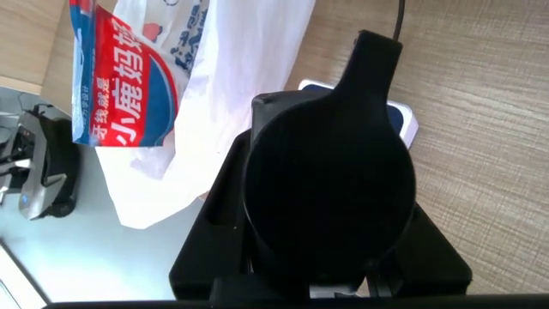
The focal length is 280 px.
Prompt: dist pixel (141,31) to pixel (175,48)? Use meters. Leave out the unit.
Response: 0.049

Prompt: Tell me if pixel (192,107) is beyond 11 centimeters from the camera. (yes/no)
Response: yes

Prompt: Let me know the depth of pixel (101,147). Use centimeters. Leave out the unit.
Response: 29.8

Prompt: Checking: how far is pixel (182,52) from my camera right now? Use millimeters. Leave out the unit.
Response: 390

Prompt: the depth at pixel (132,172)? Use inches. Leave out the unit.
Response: 12.5

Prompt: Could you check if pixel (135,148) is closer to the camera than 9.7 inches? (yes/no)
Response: no

